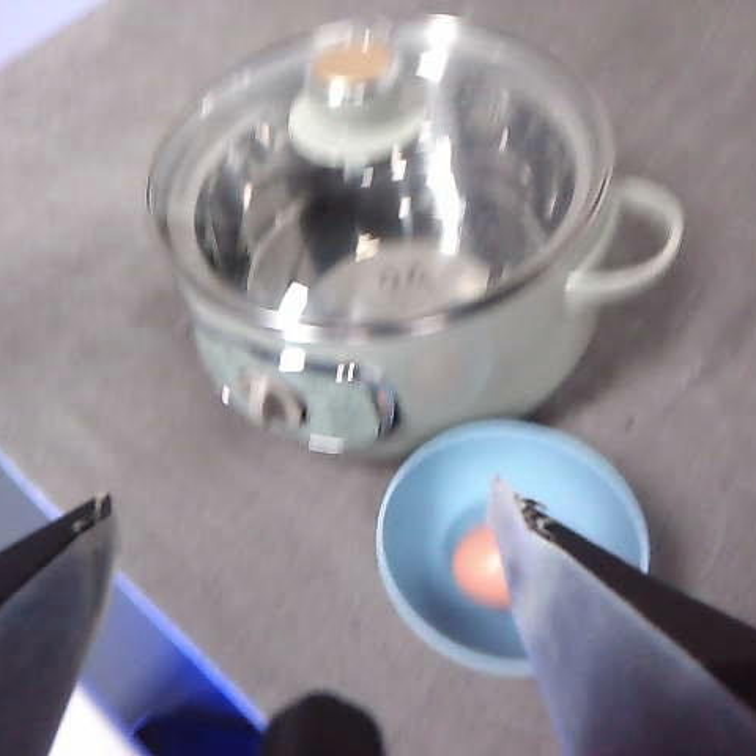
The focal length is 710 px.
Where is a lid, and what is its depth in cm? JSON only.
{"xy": [478, 188], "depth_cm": 44.2}
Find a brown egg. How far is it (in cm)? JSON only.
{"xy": [478, 570], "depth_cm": 34.6}
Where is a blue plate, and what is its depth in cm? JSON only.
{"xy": [435, 496], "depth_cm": 38.2}
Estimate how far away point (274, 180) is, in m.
0.452
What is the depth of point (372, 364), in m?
0.327
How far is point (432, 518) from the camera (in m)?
0.382
